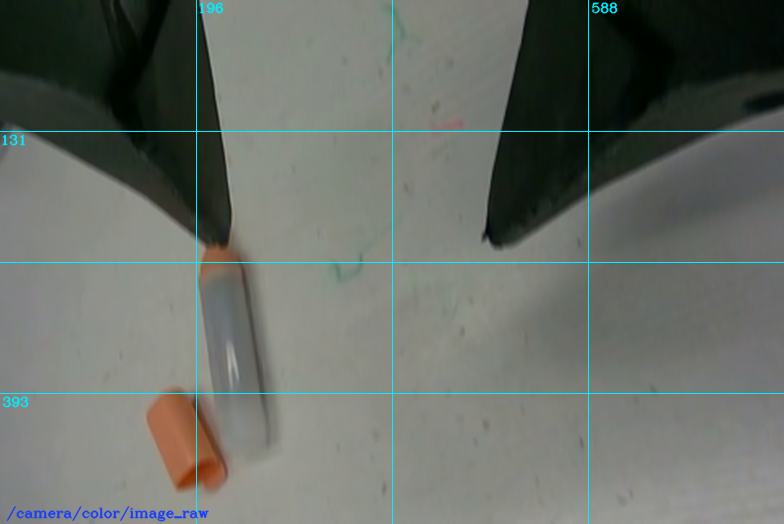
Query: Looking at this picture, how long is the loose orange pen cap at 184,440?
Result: About 4.6 centimetres, I think.
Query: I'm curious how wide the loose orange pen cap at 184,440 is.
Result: It's about 2.4 centimetres across.
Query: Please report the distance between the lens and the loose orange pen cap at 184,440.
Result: Roughly 26.6 centimetres from the viewpoint.
